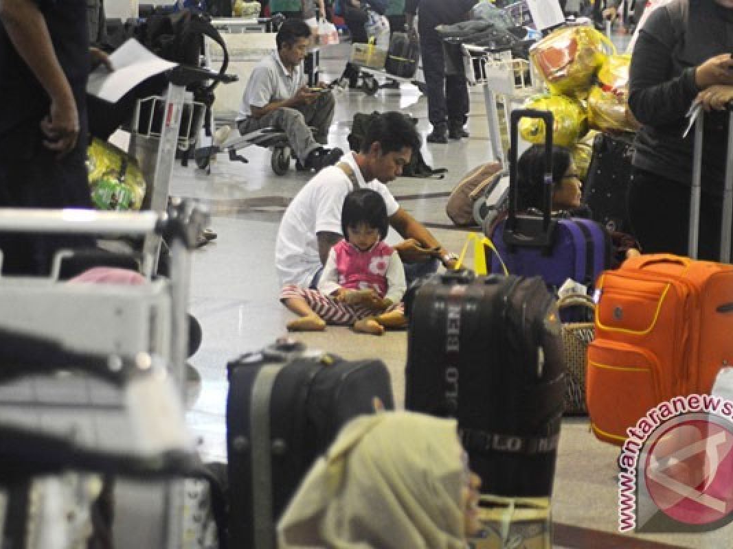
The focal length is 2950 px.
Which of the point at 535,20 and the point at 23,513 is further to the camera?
the point at 535,20

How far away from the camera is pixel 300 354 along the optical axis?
242 inches

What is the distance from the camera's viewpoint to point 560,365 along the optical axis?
7.16m

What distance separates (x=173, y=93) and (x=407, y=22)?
27.8 metres

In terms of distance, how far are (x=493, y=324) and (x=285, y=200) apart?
1180cm

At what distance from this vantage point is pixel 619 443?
8.43 meters

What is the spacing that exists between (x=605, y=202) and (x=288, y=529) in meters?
9.16

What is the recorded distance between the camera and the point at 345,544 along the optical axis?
15.5ft

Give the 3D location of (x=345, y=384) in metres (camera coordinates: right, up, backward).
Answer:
(-0.04, -0.21, -5.68)

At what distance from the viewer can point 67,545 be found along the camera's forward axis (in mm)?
3772

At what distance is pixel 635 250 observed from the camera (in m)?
10.9

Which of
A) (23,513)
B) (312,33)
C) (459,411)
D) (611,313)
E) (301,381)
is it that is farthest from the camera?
(312,33)

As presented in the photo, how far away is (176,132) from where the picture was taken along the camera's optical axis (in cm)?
1139

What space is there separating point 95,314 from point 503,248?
5.88 metres

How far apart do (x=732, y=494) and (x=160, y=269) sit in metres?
4.51

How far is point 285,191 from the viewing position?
19.5 m

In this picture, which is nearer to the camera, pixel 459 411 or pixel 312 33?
pixel 459 411

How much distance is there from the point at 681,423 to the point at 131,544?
437 cm

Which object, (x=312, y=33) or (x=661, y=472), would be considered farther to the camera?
(x=312, y=33)

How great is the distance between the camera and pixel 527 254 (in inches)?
399

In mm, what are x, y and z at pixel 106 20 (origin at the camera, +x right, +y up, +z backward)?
(-1748, 1704, -19792)

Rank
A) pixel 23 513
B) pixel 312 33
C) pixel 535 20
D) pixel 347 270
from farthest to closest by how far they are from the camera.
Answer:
pixel 312 33 → pixel 535 20 → pixel 347 270 → pixel 23 513

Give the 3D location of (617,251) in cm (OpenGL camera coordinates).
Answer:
(99, 9, -1168)
